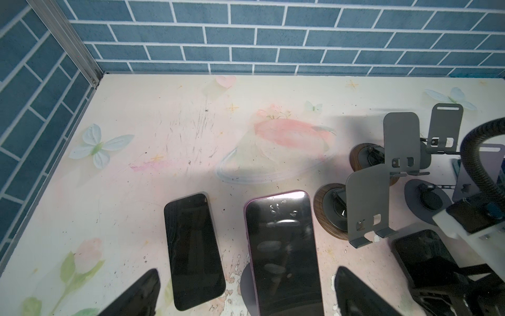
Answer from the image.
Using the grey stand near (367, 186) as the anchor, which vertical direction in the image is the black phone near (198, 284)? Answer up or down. down
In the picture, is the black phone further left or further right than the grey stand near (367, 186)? left
